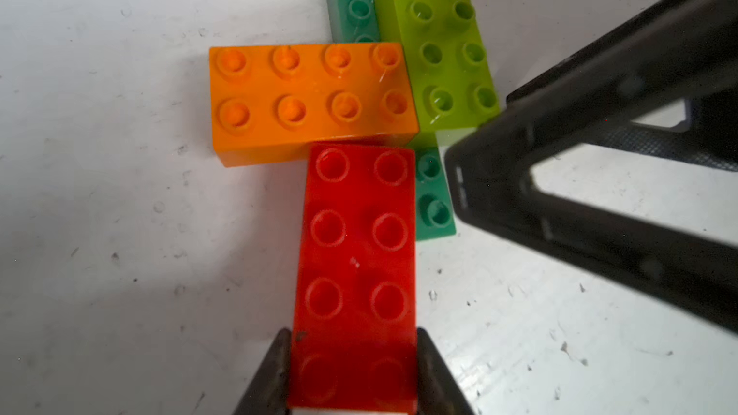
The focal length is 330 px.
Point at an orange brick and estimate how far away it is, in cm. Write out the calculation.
Pixel: (292, 97)
Edges: (212, 107), (412, 97)
Size in the image = sqrt((412 - 212)^2 + (107 - 97)^2) = 200 px
Real size ≈ 6.1 cm
Depth = focal length * real size / size in the image = 330 * 6.1 / 200 = 10.1 cm
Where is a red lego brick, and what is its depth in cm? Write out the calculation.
Pixel: (353, 348)
Edges: (298, 274), (414, 281)
Size in the image = sqrt((414 - 298)^2 + (281 - 274)^2) = 116 px
Real size ≈ 3.0 cm
Depth = focal length * real size / size in the image = 330 * 3.0 / 116 = 8.5 cm
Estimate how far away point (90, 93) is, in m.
0.126
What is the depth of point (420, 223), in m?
0.118
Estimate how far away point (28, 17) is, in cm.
12.9
